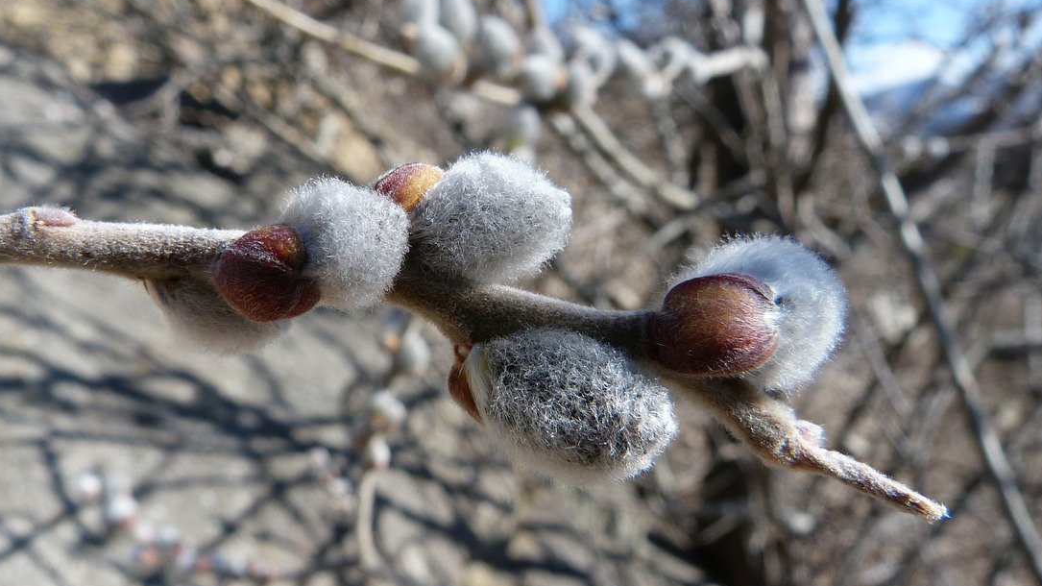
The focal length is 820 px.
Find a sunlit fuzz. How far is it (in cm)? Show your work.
Position in the image: (569, 404)
Edges: (464, 365), (665, 444)
Size in the image = sqrt((665 - 464)^2 + (444 - 365)^2) = 216 px
Physical size ≈ 1.4 cm
Distance = focal length * physical size / size in the image = 820 * 1.4 / 216 = 5.3 cm
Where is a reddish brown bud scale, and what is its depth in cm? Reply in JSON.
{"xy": [714, 326], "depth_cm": 5.2}
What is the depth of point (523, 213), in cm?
5.6
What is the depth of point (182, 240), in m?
0.055
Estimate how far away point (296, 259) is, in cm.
5.4
